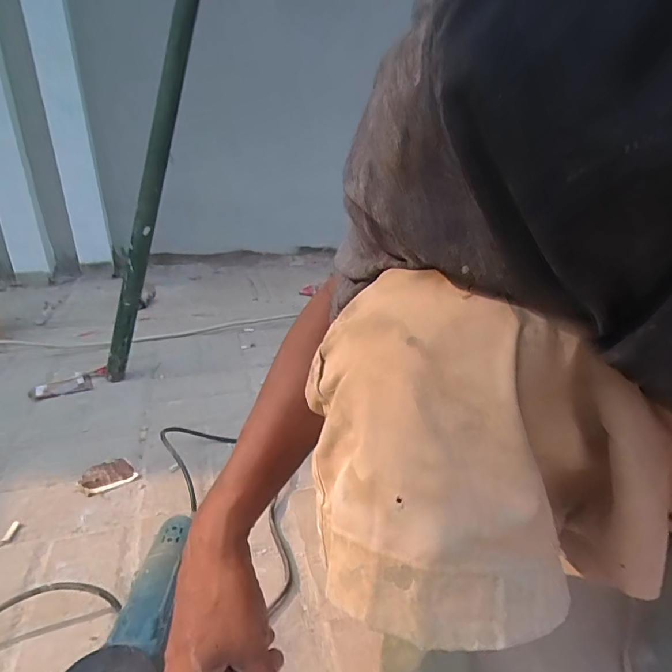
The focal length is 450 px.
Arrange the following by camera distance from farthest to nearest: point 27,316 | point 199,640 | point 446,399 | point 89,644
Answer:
point 27,316 > point 89,644 > point 199,640 > point 446,399

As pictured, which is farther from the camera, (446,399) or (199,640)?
(199,640)

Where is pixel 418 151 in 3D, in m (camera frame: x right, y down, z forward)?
(0.030, -0.066, 0.161)

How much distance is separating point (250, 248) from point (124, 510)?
140.5 cm

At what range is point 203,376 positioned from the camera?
104.9 centimetres

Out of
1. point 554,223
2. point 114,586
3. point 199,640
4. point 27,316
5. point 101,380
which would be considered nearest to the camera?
point 554,223

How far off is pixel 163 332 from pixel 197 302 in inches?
9.54

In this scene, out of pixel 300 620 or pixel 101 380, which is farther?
pixel 101 380

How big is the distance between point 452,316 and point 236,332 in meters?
1.151

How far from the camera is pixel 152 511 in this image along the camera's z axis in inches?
26.22

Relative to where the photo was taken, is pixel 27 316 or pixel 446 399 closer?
pixel 446 399

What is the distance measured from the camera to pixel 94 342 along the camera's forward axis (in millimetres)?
1164

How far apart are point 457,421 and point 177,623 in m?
0.252

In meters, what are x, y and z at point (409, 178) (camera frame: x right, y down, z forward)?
(0.028, -0.060, 0.171)

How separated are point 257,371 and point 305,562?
1.772 ft

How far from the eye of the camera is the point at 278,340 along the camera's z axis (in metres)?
1.221

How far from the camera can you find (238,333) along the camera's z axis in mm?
1270

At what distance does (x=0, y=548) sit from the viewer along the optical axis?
1.956 feet

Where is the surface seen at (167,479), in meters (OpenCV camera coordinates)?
(-0.274, 0.234, 0.729)

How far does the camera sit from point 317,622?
0.523m

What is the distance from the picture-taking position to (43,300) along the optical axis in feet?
4.783

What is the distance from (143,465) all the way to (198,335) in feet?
1.784

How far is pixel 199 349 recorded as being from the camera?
3.877 ft
